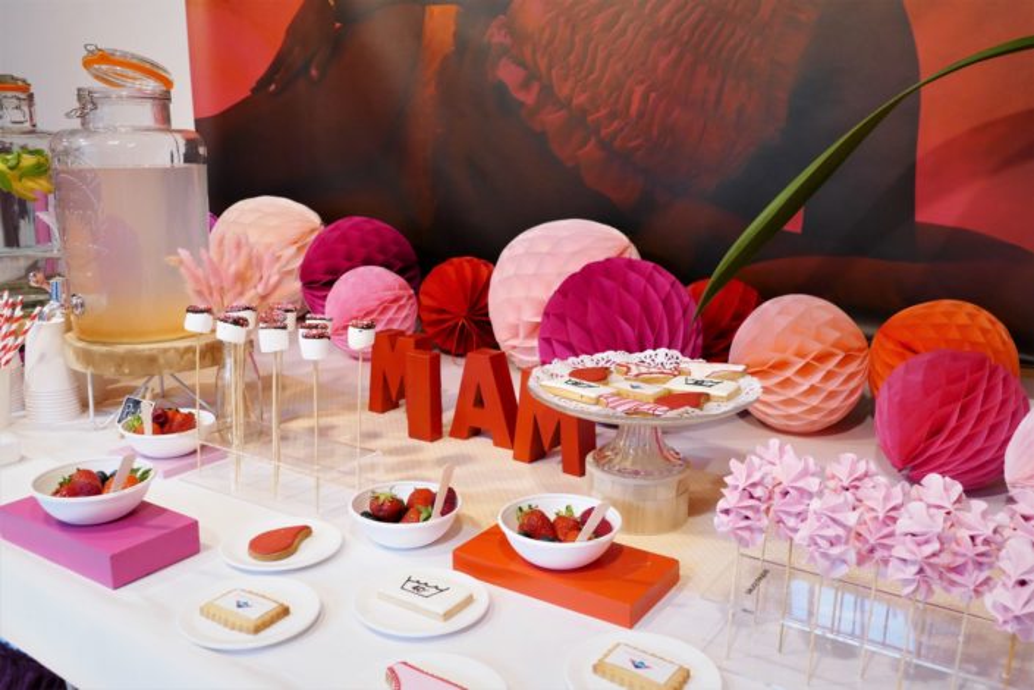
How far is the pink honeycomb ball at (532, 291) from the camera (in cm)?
153.2
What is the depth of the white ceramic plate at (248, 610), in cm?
78.7
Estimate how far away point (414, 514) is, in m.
0.95
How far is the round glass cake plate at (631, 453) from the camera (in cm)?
100.6
